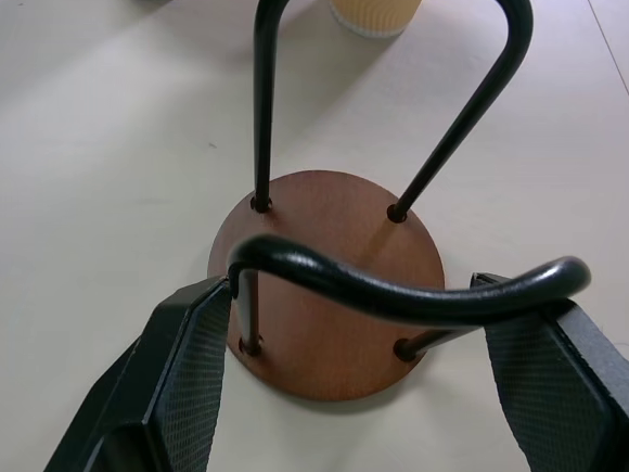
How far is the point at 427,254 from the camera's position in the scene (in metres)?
0.204

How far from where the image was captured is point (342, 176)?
21.4 cm

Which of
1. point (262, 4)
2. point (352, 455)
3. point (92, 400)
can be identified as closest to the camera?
point (92, 400)

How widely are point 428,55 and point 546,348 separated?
9.54 inches

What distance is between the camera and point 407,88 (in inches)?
10.19

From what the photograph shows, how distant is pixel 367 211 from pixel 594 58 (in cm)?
22.2

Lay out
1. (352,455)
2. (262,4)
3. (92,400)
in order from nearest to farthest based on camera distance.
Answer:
(92,400)
(262,4)
(352,455)

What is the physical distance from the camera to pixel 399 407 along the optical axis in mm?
176

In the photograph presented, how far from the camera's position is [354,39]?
0.881ft

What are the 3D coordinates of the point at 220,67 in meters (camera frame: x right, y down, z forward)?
(-0.053, -0.095, 0.242)

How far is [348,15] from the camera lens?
0.863ft

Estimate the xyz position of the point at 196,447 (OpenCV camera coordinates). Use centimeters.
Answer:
(-2.0, 3.6, 7.1)

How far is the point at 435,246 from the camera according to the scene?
8.14 inches

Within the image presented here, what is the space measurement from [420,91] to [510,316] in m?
0.220

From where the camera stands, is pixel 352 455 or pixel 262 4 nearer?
pixel 262 4

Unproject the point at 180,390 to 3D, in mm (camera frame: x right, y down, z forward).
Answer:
(-21, 24, 65)

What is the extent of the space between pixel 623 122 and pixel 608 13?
10.5cm

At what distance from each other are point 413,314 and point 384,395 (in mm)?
125

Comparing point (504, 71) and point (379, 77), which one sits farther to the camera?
point (379, 77)

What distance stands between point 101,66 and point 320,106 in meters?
0.121

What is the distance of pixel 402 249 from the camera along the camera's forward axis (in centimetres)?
20.2

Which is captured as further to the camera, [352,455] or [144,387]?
[352,455]

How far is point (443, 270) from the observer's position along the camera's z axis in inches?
7.97
